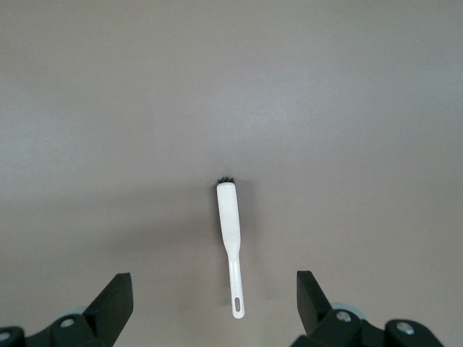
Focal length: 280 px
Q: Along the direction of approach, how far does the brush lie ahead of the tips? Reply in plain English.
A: 40.7 cm more.
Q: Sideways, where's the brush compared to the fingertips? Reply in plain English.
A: 0.3 cm to the right, approximately.
